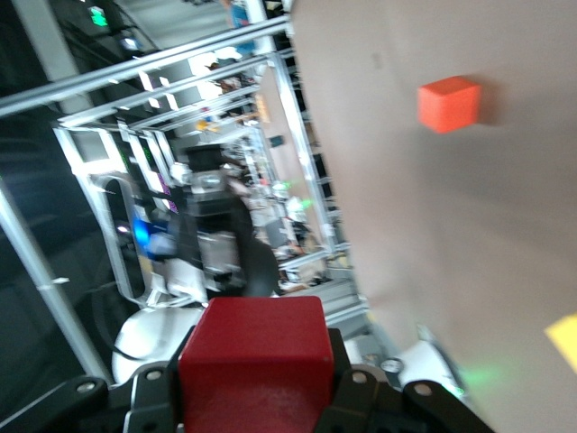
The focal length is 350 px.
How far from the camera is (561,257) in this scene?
0.376 m

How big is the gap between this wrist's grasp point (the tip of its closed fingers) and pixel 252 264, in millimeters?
128

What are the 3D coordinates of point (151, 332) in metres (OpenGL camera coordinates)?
(-0.124, -0.102, -0.308)

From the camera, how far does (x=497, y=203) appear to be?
0.449 metres

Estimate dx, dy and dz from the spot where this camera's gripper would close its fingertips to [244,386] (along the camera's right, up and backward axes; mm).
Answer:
(-4, 4, 49)

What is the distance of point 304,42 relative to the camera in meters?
1.096

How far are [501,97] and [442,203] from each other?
0.236m

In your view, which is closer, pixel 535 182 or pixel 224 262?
pixel 224 262

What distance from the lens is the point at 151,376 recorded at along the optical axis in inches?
4.52

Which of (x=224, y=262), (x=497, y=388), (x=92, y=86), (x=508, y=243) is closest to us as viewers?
(x=224, y=262)

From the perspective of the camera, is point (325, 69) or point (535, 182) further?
point (325, 69)

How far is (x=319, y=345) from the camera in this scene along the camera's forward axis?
122 mm

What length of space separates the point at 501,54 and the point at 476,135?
0.106 m

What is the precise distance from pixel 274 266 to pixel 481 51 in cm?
33.3

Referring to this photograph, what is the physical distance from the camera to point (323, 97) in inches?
43.27

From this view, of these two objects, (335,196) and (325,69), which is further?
(335,196)

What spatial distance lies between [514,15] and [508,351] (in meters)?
0.468

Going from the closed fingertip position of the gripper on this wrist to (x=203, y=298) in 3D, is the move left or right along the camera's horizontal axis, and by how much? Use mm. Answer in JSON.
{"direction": "left", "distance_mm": 63}

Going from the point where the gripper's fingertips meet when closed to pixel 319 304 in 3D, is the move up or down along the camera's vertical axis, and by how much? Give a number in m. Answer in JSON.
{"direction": "up", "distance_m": 0.023}

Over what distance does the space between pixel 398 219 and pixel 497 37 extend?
49.5 centimetres

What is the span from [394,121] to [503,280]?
336 millimetres

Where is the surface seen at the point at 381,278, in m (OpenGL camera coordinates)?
(0.296, -0.197, -1.137)

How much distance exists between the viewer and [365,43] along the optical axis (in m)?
0.671

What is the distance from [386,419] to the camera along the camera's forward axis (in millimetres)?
102

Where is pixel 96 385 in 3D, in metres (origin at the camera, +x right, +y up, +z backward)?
(-0.062, -0.053, -0.109)

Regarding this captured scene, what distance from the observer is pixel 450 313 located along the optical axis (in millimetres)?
702

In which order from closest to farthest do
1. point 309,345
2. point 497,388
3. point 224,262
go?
point 309,345 → point 224,262 → point 497,388
